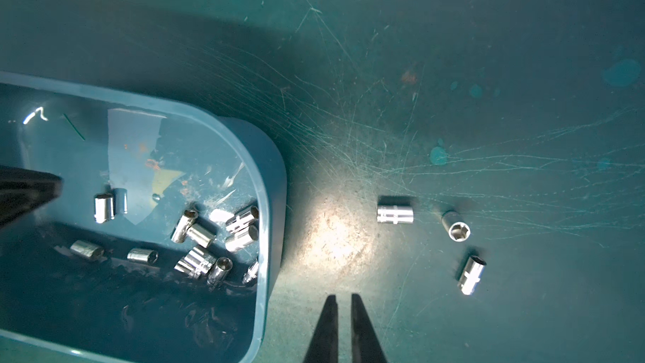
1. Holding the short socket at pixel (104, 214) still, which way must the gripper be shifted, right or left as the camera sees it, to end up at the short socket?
left
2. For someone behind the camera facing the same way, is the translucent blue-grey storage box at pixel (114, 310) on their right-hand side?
no
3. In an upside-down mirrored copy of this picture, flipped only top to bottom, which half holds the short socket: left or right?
left
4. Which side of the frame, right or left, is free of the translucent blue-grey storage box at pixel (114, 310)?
right
